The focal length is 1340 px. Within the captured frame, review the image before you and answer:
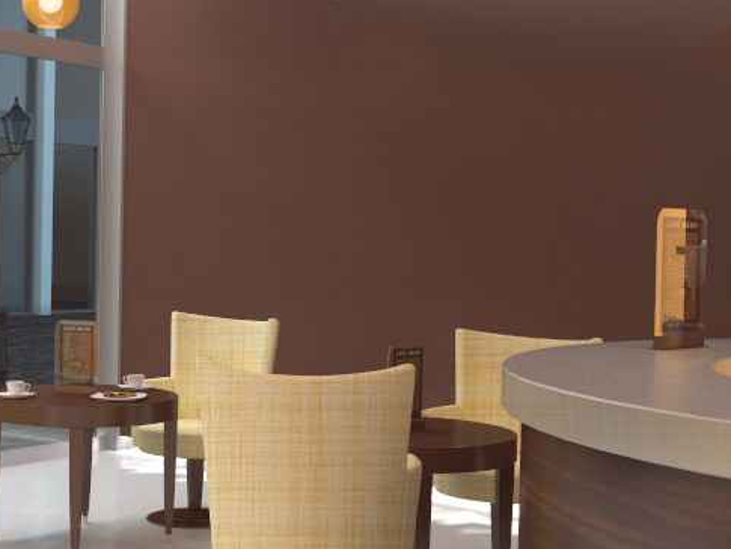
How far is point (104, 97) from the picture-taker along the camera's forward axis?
863 cm

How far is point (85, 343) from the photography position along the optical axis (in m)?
6.07

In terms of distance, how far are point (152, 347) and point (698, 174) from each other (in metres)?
3.80

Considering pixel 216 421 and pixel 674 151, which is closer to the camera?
pixel 216 421

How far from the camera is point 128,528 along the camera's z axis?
21.0 feet

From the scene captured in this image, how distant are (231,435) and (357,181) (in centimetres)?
367

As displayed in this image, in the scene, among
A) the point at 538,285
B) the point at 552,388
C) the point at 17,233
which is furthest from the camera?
the point at 17,233

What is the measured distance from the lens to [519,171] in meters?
7.05

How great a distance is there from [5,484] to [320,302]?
6.82ft

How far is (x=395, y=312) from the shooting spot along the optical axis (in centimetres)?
755

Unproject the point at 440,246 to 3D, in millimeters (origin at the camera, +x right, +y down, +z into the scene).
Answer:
(409, -153, 7366)

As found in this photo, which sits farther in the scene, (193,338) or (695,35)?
(193,338)

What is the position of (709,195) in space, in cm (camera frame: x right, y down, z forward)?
(158, -37, 629)

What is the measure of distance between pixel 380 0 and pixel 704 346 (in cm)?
400

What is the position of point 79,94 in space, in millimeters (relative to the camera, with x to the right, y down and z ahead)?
(-1830, -1151, 8438)

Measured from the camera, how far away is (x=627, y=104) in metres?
6.61

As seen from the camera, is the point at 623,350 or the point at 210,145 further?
the point at 210,145

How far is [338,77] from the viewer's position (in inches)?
306

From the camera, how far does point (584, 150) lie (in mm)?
6786

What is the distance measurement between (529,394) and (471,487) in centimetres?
266

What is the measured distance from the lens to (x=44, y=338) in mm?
8242

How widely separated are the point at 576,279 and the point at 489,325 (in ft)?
1.93

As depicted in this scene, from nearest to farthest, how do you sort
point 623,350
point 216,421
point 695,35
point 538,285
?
point 623,350, point 216,421, point 695,35, point 538,285
